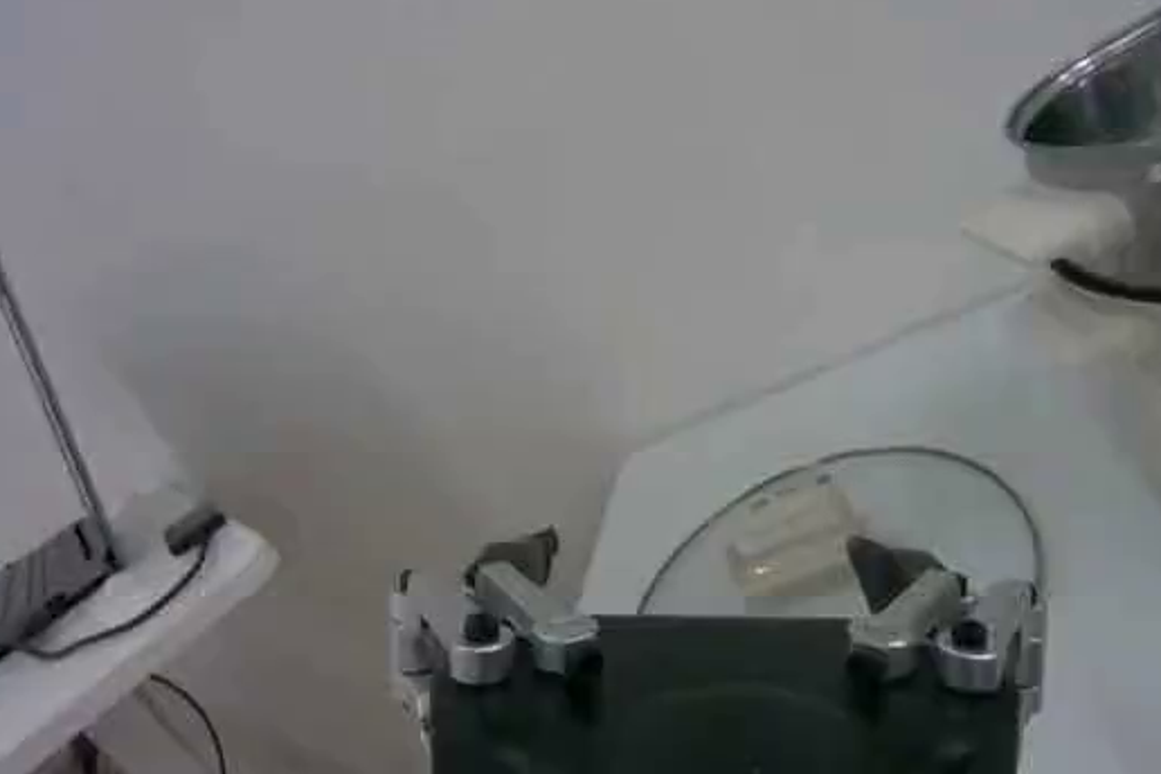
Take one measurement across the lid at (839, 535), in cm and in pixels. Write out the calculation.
Real size ≈ 27.6 cm
Opposite edges: (660, 570), (1020, 500)
Apparent size = sqrt((1020 - 660)^2 + (570 - 500)^2) = 367 px
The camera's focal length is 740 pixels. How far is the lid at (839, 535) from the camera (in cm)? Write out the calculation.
Distance from the camera = focal length * real size / apparent size = 740 * 27.6 / 367 = 55.7 cm
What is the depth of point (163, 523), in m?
0.643
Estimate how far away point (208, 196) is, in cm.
76.8
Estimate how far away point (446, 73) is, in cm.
68.6
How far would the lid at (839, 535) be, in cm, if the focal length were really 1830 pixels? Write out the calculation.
Distance from the camera = focal length * real size / apparent size = 1830 * 27.6 / 367 = 137.6 cm
